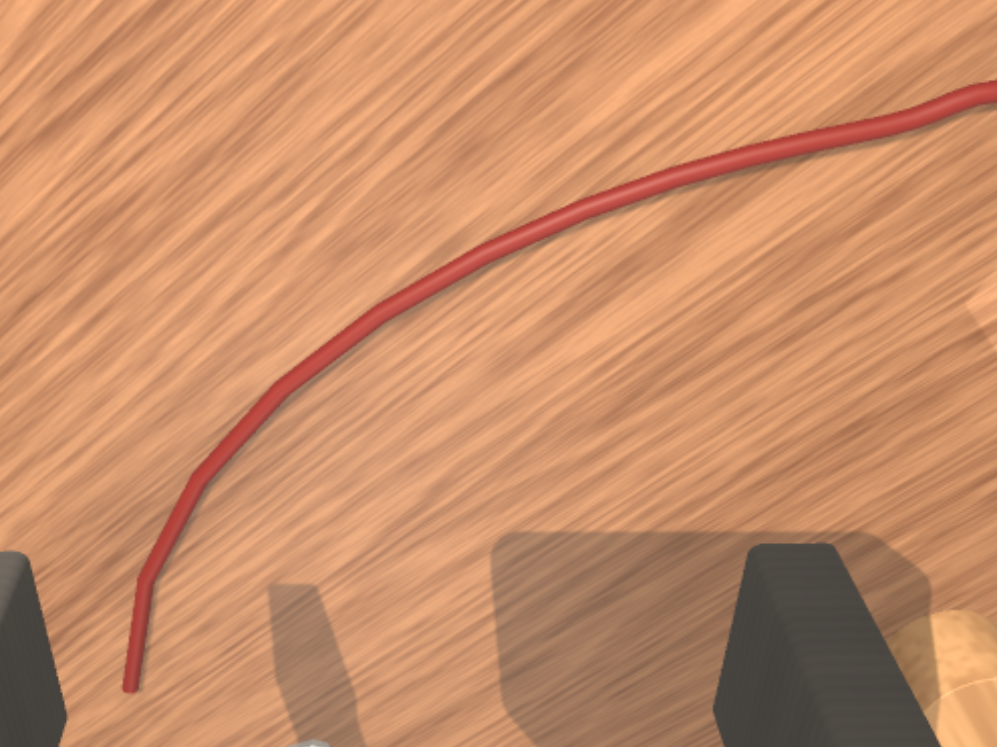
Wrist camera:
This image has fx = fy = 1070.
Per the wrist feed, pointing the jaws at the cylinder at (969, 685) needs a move down.
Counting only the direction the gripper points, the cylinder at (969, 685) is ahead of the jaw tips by 75 mm.
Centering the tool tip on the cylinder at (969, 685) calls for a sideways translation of 126 mm right.
